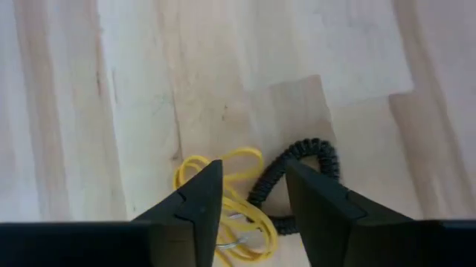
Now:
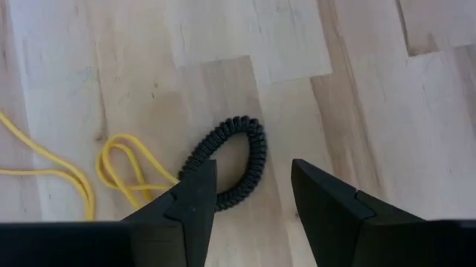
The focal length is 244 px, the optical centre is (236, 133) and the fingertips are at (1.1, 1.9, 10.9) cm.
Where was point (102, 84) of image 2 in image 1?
[176, 107]
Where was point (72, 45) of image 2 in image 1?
[151, 72]
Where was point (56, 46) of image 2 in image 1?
[138, 73]
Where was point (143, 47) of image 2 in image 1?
[213, 72]
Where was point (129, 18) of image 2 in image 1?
[199, 46]
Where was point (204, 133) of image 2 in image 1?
[275, 156]
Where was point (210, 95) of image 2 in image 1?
[280, 117]
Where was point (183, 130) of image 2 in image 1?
[253, 151]
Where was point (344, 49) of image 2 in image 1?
[429, 62]
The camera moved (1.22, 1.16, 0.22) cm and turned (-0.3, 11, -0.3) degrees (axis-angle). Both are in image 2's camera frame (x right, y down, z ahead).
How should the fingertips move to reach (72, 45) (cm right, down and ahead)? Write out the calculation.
Match in image 1: (151, 72)
Lens distortion: small
With the camera's turn undone = (151, 72) rotated by (0.3, -11, 0.3) degrees = (94, 64)
Parallax in x = 94 - 72 = 22 px
Pixels from centre = 94 - 236 = -142 px
Depth = (focal length · move right - pixels from centre · move ahead) / parallax = (244 · 1.22 - (-142) · 0.22) / 22 = (297.68 - (-31.24)) / 22 = 328.92 / 22 = 15.0 cm
Right of the camera = (x - centre x) · depth / focal length = (72 - 236) · 15.0 / 244 = -10.1 cm
Down from the camera = (y - centre y) · depth / focal length = (45 - 133) · 15.0 / 244 = -5.4 cm
From the fingertips = (right, down, depth) - fingertips = (-10.1, -5.4, 15.0) - (1.1, 1.9, 10.9) = (-11.2, -7.3, 4.1) cm
Between the fingers? no
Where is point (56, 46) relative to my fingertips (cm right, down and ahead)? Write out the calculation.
Match in image 1: (138, 73)
Lens distortion: small, but the parallax is too slight for a reliable depth
Depth by eye ≈ 14.1 cm
Right of the camera ≈ -10.6 cm
Down from the camera ≈ -5.1 cm
From the fingertips = (right, down, depth) - fingertips = (-10.6, -5.1, 14.1) - (1.1, 1.9, 10.9) = (-11.7, -7.0, 3.2) cm
Between the fingers? no
